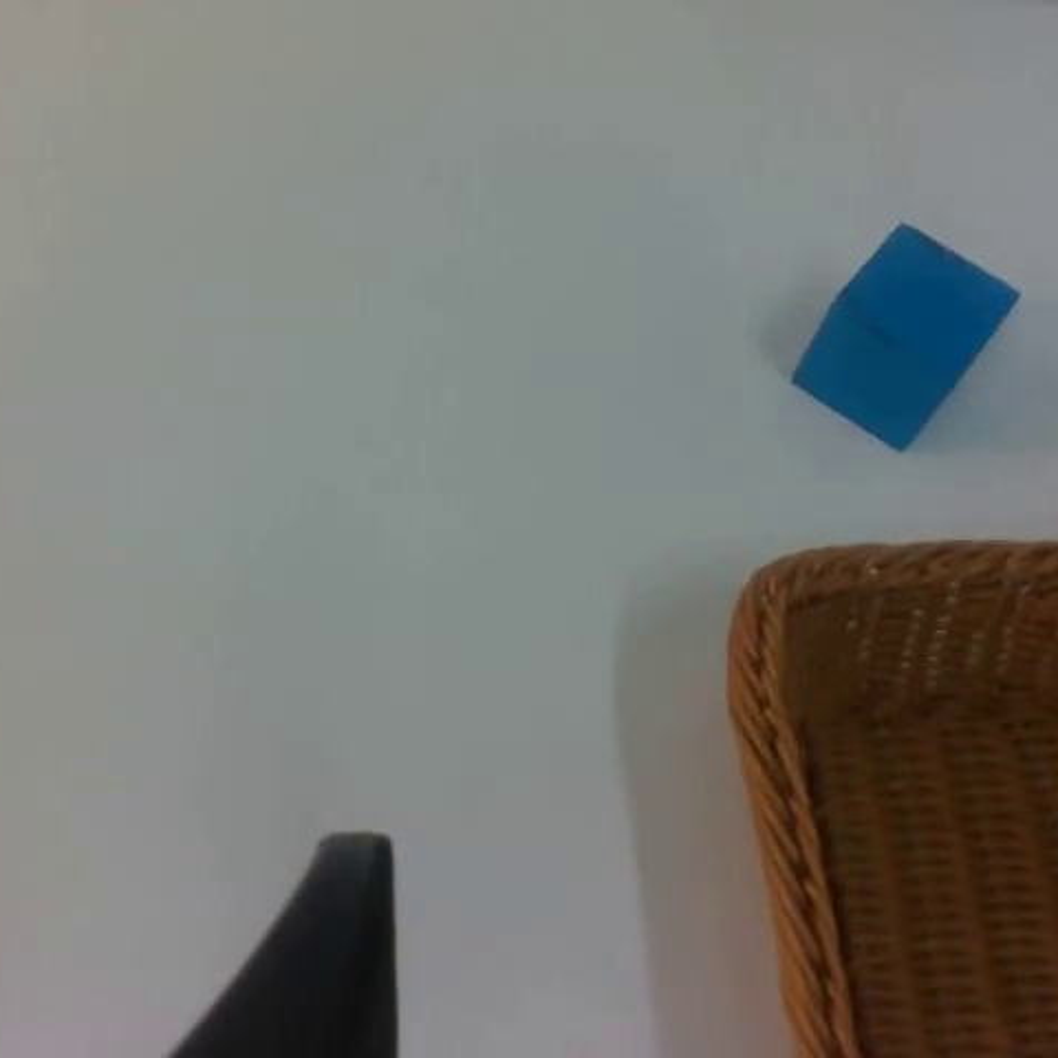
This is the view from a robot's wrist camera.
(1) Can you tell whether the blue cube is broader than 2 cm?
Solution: yes
